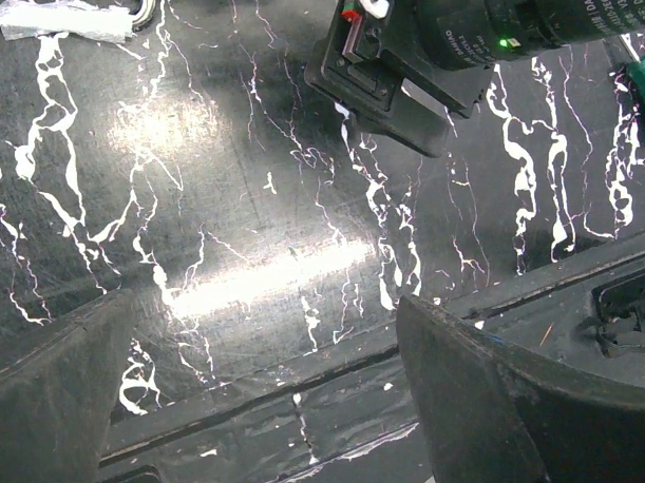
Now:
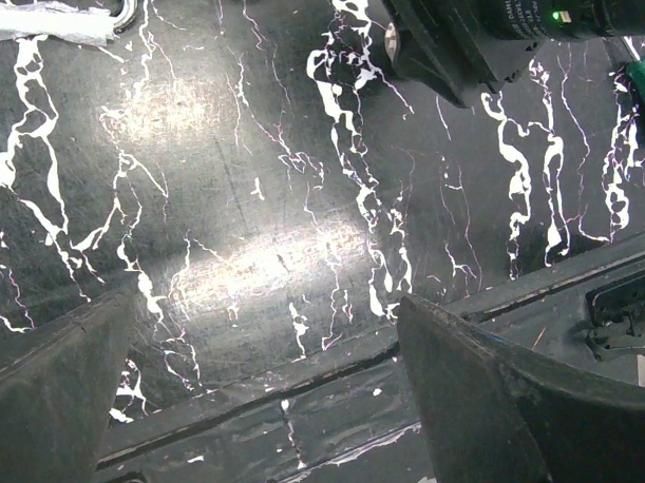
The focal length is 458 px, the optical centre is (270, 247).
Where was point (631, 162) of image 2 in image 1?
[633, 160]
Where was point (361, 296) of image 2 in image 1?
[371, 290]
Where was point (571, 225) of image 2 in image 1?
[576, 221]
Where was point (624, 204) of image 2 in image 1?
[627, 201]
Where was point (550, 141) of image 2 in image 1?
[554, 139]
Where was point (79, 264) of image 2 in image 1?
[96, 255]
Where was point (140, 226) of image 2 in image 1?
[156, 218]
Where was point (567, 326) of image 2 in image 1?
[574, 322]
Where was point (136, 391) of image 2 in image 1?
[150, 383]
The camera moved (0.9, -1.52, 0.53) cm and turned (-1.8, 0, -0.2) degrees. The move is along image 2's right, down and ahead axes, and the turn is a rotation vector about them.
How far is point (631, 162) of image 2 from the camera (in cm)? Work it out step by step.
Match in image 1: (633, 160)
Lens distortion: too large to triangulate
Estimated depth ≈ 41.0 cm
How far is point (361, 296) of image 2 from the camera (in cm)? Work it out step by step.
Match in image 1: (371, 290)
Lens distortion: small
Corrected for the turn = (371, 290) rotated by (1.8, 0, 0.2) degrees = (371, 276)
Shift in y = 276 − 296 = -20 px
Pixels from centre = 276 − 247 = 29 px
Depth = (focal length × move down − pixels from centre × move ahead) ÷ shift = (458 × (-1.52) − 29 × 0.53) ÷ (-20) = (-696.16 − 15.37) ÷ (-20) = -711.53 ÷ (-20) = 35.6 cm
